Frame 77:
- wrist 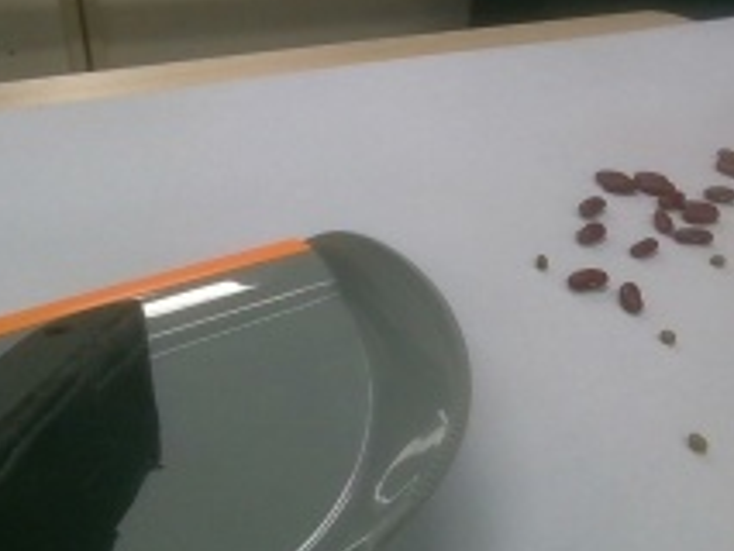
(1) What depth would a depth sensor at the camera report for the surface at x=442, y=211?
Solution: I'd say 31.5 cm.
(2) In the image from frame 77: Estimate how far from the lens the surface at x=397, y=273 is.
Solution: Somewhere near 22.8 cm.
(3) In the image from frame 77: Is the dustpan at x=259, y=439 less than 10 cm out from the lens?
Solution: no
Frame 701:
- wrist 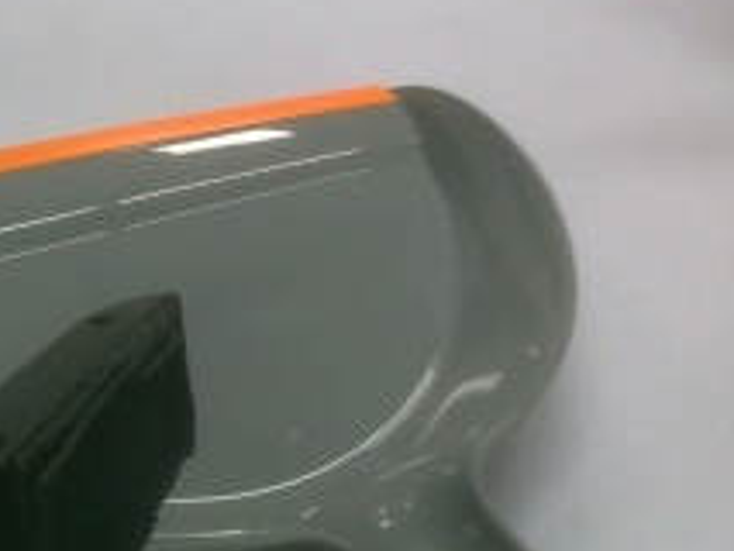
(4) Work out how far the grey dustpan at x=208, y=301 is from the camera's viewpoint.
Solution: Maybe 19.1 cm.
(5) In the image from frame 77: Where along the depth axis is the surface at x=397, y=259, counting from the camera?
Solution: Roughly 22.9 cm.
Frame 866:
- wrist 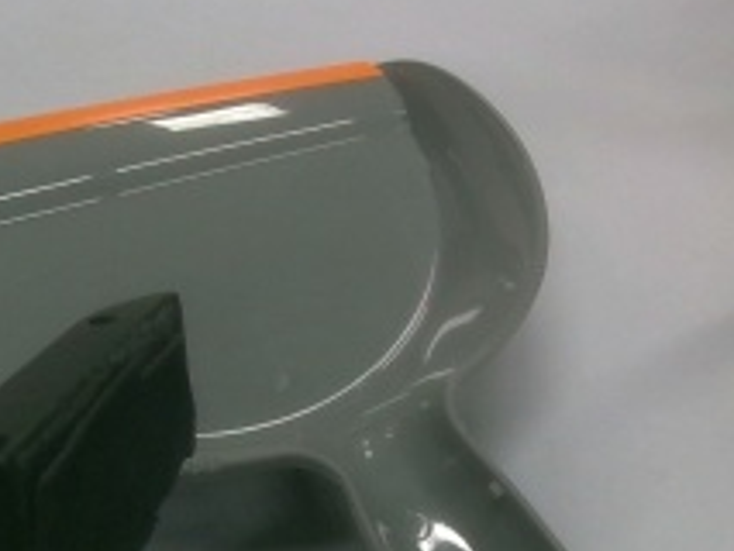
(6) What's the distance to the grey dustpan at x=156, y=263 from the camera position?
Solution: It's about 19.9 cm away.
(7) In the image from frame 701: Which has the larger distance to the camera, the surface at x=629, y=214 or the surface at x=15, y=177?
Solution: The surface at x=629, y=214 sits farther back.
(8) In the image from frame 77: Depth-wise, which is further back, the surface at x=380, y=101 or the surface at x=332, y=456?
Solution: Looks like the surface at x=380, y=101.
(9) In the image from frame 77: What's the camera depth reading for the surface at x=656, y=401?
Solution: The surface at x=656, y=401 sits about 22.1 cm away.
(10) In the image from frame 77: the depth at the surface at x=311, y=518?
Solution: Approximately 18.0 cm.
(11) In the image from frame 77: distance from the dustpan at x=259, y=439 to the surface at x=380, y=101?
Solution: About 25.9 cm.
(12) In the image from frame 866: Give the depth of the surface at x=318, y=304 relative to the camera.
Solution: The camera is 19.6 cm from the surface at x=318, y=304.
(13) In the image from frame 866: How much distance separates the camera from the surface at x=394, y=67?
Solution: About 25.7 cm.
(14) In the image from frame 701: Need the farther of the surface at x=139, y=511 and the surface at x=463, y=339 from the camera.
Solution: That would be the surface at x=463, y=339.
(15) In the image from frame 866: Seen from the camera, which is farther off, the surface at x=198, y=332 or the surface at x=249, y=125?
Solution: Probably the surface at x=249, y=125.
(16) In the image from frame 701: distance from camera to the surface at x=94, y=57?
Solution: Approximately 25.6 cm.
